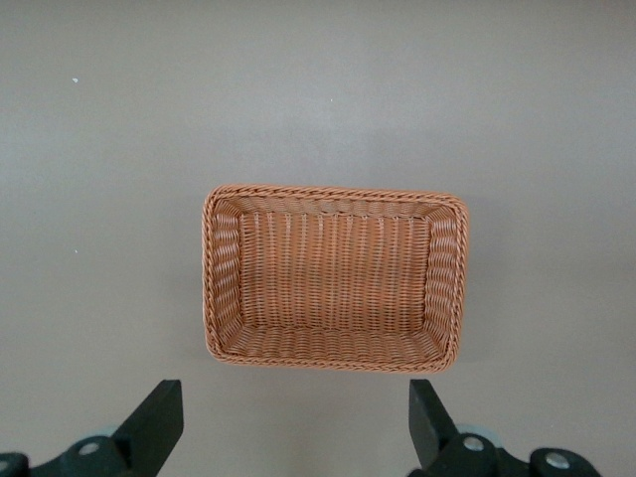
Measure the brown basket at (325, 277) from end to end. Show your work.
Real span ≈ 33.9 cm
Edge pixels: (203, 272), (463, 284)
Span in pixels = √((463 - 203)² + (284 - 272)²) = 260 px
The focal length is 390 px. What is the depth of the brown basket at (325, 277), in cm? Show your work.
Distance = focal length · real span / span in pixels = 390 · 33.9 / 260 = 50.9 cm
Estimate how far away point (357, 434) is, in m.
0.602
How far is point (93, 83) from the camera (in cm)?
53.5
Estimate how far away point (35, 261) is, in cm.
57.4
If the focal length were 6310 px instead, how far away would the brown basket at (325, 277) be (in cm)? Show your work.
Distance = focal length · real span / span in pixels = 6310 · 33.9 / 260 = 822.7 cm
